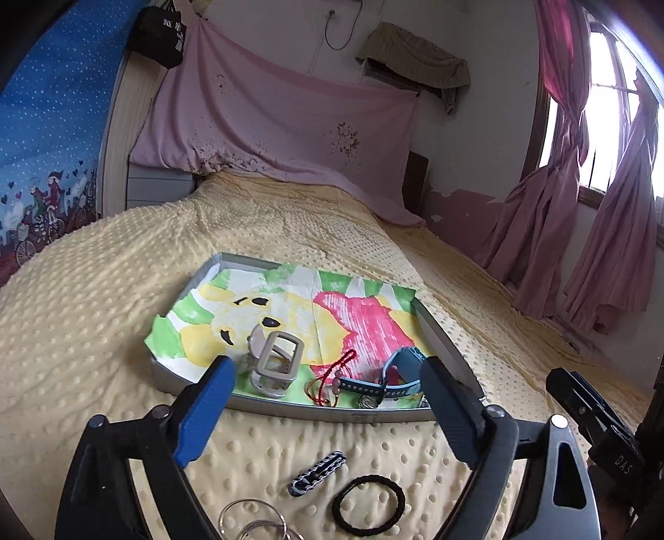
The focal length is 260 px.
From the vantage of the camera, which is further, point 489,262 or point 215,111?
point 215,111

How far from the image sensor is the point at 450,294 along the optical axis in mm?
750

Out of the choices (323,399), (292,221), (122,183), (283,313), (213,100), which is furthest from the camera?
(213,100)

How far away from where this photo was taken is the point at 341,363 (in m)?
0.282

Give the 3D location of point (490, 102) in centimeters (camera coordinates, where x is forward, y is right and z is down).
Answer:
(101.5, 100.9, -116.0)

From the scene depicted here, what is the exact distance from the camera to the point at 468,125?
4.098 ft

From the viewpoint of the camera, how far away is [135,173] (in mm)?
980

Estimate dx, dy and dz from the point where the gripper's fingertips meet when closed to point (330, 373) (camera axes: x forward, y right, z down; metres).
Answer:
(0.133, 0.004, 0.054)

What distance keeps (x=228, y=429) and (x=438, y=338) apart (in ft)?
1.043

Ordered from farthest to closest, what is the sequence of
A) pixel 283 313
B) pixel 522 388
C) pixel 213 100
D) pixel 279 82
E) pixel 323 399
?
pixel 279 82 → pixel 213 100 → pixel 522 388 → pixel 283 313 → pixel 323 399

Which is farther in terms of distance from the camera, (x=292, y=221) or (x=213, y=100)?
(x=213, y=100)

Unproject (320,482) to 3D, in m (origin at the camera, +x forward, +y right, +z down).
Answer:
(0.152, -0.006, 0.144)

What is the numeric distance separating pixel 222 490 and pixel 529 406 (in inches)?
21.47

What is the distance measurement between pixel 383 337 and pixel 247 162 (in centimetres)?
120.4

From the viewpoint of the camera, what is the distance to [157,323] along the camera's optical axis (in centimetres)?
18.1

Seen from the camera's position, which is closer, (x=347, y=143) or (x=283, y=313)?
(x=283, y=313)

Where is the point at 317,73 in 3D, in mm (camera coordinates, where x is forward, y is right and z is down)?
(1275, -69, -1464)

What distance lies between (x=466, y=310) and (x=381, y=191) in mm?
1190

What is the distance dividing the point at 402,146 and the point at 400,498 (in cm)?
188.3

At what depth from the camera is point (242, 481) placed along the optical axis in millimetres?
136

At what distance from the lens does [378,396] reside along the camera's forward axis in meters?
0.238

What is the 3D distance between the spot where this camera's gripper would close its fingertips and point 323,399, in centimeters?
12.1

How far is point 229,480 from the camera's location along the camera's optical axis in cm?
13.3

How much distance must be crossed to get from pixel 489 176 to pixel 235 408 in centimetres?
153.0

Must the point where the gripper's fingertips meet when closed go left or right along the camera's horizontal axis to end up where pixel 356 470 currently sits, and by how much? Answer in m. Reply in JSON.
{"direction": "right", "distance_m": 0.023}

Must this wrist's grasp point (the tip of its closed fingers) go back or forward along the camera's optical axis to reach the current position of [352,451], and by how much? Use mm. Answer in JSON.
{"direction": "forward", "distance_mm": 52}

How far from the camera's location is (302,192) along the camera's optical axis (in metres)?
1.180
